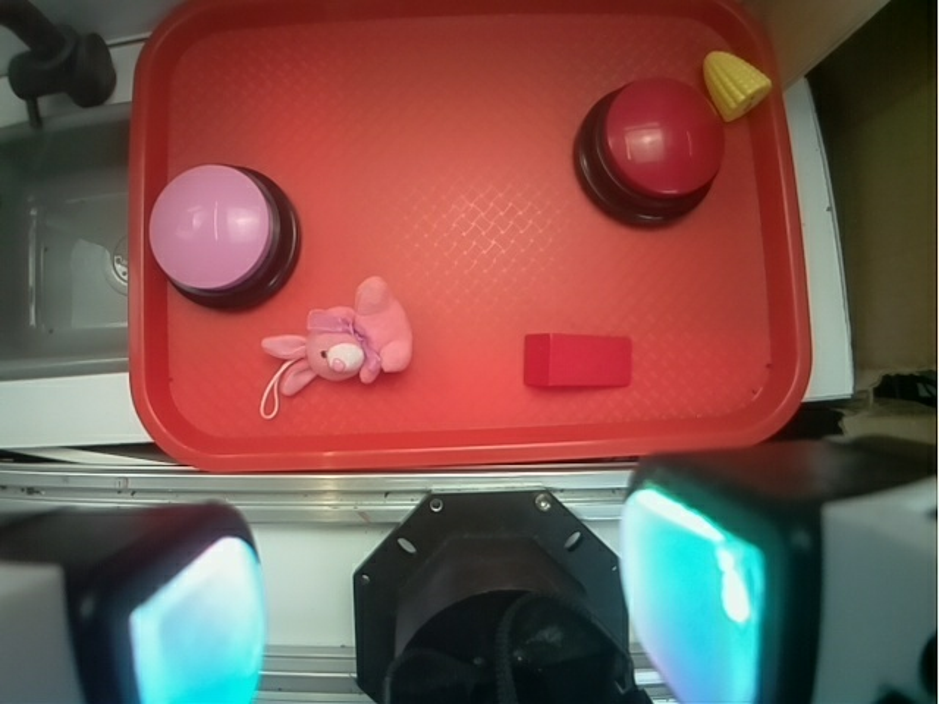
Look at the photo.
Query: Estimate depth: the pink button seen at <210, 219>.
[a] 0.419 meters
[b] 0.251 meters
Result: b
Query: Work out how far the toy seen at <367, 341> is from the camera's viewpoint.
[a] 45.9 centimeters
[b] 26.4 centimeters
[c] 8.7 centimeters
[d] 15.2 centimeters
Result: b
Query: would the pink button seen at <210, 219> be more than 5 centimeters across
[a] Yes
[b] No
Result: a
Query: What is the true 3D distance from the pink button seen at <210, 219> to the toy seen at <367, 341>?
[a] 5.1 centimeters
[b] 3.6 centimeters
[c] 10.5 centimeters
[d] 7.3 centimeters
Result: c
